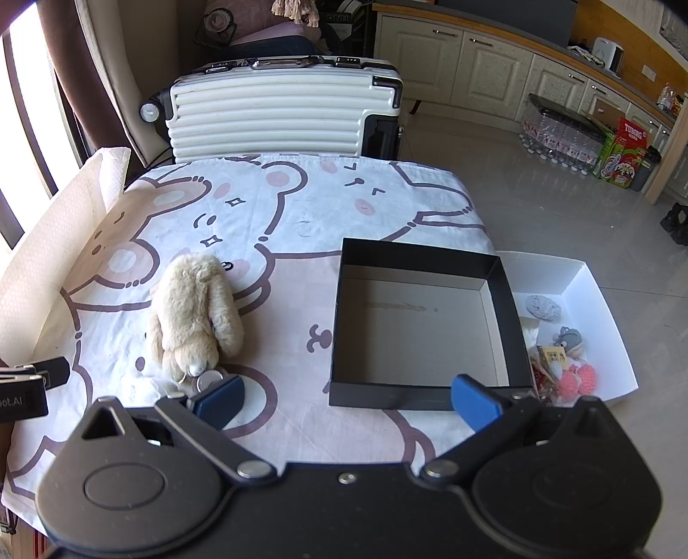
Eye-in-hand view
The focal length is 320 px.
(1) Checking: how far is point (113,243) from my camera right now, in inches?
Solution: 17.9in
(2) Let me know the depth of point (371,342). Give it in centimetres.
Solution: 36.6cm
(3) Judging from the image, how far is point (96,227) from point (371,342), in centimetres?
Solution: 58.1cm
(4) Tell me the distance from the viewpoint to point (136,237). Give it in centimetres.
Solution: 46.4cm
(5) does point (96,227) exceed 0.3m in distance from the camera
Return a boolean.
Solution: true
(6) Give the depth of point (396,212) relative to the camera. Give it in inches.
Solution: 20.5in
